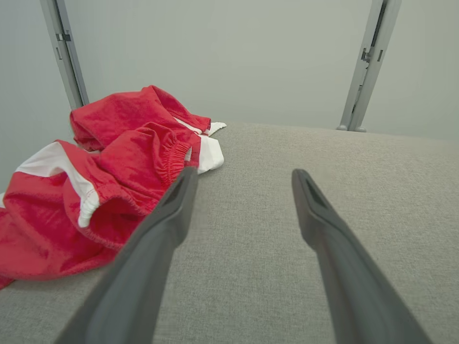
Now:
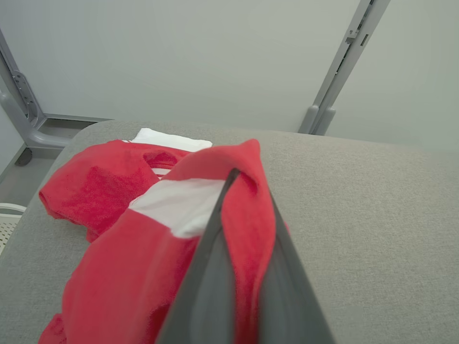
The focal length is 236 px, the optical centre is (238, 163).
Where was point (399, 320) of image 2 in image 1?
[429, 260]
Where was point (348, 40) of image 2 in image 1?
[363, 57]
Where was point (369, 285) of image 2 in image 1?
[385, 224]
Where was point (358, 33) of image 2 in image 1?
[372, 49]
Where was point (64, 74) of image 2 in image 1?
hidden
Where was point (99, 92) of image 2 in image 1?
hidden
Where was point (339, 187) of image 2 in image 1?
[352, 152]
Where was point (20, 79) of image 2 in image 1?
hidden
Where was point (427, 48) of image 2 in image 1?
[450, 56]
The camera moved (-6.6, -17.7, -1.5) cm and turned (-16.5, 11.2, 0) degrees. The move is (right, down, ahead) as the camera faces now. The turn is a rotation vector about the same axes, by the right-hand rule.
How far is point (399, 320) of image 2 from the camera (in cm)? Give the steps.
In image 1: (429, 260)
Lens distortion: too large to triangulate
Depth by eye ~ 29.0 cm
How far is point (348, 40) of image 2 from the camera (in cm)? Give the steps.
In image 1: (363, 57)
Lens distortion: small
With the camera's turn undone = (363, 57) rotated by (16.5, -11.2, 0) degrees = (326, -25)
Shift in y = -25 - 40 = -65 px
Pixels from centre = -25 - 163 = -188 px
Depth = (focal length * move down - pixels from centre * move ahead) / shift = (236 * (-17.7) - (-188) * (-1.5)) / (-65) = (-4177.2 - 282) / (-65) = -4459.2 / (-65) = 68.6 cm
